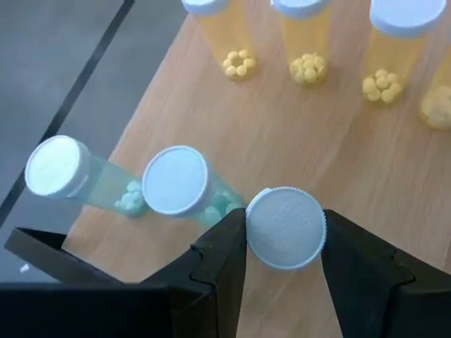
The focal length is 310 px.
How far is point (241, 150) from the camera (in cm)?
17.6
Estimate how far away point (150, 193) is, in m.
0.110
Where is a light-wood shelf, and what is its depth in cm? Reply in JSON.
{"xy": [352, 178], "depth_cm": 15.8}
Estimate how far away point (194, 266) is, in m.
0.065
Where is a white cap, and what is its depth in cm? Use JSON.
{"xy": [285, 225], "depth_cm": 9.5}
